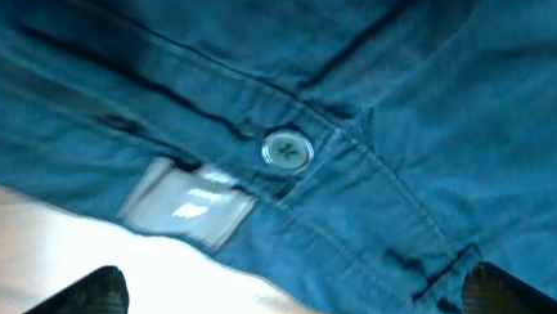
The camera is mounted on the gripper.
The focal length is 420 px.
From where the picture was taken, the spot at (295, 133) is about 14 centimetres away.
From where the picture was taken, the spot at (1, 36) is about 12 centimetres away.
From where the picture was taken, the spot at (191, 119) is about 14 centimetres away.
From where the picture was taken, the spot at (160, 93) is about 13 centimetres away.
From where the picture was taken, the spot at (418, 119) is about 15 centimetres away.
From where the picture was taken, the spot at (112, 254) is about 17 centimetres away.
